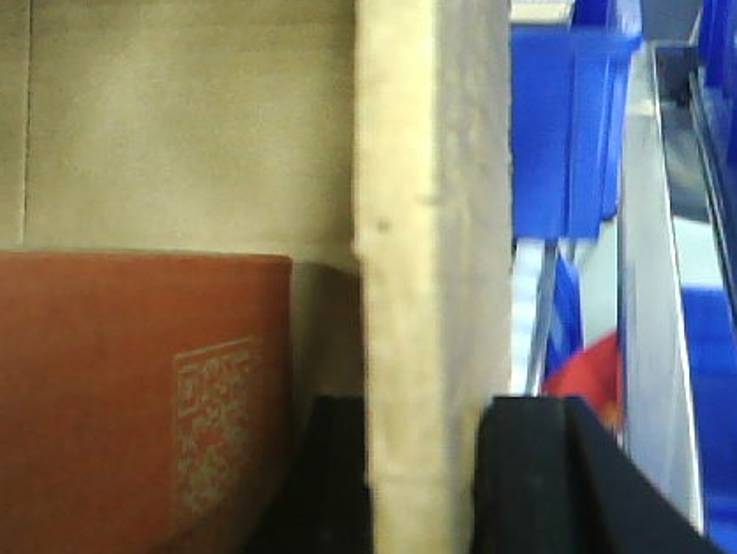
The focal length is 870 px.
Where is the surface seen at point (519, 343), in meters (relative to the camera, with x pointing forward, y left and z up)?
(0.590, -0.102, -0.045)

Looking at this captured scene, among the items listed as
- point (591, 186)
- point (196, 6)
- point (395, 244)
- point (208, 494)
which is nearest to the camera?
point (395, 244)

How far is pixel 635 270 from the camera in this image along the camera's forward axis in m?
0.619

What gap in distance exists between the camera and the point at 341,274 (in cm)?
28.2

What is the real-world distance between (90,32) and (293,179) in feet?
0.270

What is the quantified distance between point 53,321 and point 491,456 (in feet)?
0.219

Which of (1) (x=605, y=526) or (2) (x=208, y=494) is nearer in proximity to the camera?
(1) (x=605, y=526)

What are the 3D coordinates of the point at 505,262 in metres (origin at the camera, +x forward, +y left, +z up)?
(0.156, -0.025, 0.003)

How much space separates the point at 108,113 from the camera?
29.0cm

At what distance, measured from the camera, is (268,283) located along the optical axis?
0.736ft

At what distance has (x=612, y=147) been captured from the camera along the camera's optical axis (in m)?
0.657

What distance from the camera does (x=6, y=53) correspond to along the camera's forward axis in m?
0.306

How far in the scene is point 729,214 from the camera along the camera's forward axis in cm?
67.7

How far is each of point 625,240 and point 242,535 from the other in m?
0.528

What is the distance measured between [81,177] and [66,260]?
18.1 centimetres

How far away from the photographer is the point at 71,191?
0.300 metres

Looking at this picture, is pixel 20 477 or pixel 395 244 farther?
pixel 20 477
